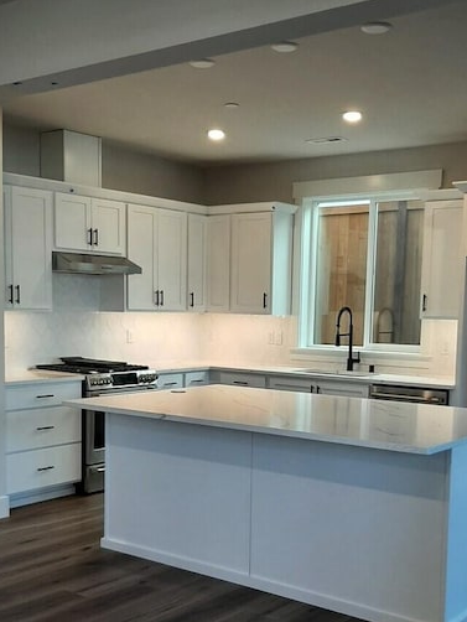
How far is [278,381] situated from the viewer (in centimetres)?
647

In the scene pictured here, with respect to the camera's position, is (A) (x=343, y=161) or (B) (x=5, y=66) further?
(A) (x=343, y=161)

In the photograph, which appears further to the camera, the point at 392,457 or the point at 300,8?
the point at 392,457

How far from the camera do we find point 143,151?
6.93 meters

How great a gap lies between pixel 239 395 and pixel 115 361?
2.21m

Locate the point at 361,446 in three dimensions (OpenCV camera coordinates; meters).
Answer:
(0.55, 0.58, 3.35)

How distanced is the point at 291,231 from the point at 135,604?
4141 millimetres

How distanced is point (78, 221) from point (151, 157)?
141 centimetres

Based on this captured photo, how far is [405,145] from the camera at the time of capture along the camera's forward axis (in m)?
6.39

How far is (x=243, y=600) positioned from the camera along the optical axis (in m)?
3.76

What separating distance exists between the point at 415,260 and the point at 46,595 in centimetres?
412

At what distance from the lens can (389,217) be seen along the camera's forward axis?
675 centimetres

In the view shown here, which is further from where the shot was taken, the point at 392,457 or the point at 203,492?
the point at 203,492

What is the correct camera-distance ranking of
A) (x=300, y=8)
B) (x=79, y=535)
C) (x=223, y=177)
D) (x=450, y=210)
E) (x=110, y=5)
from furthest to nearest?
(x=223, y=177)
(x=450, y=210)
(x=79, y=535)
(x=110, y=5)
(x=300, y=8)

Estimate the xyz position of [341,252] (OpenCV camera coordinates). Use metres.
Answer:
(0.95, -0.51, 7.08)

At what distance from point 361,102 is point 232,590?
9.98 ft

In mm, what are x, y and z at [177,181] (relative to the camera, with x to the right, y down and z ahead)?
(-513, -1179, 7436)

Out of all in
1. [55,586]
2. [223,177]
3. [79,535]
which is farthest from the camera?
[223,177]

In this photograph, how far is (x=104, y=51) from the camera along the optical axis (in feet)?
10.3

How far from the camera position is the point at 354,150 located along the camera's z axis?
666cm

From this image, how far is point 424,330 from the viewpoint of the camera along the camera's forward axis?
6407 millimetres

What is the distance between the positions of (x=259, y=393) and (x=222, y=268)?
8.04ft

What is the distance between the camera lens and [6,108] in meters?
5.42
